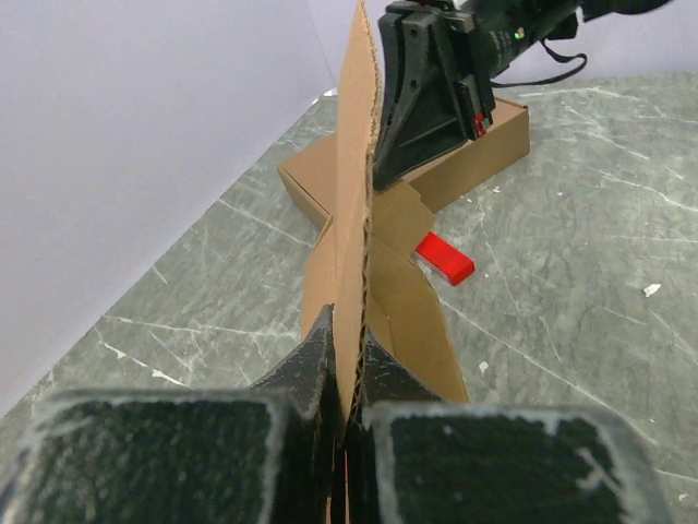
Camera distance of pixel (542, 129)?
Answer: Pixel (542, 129) sits about 54.5cm away.
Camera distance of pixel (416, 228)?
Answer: Pixel (416, 228) sits about 35.9cm away.
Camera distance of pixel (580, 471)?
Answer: Pixel (580, 471) sits about 3.3cm away.
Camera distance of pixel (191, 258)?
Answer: Pixel (191, 258) sits about 59.5cm away.
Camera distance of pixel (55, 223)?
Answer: Pixel (55, 223) sits about 51.8cm away.
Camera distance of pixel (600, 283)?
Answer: Pixel (600, 283) sits about 36.5cm away.
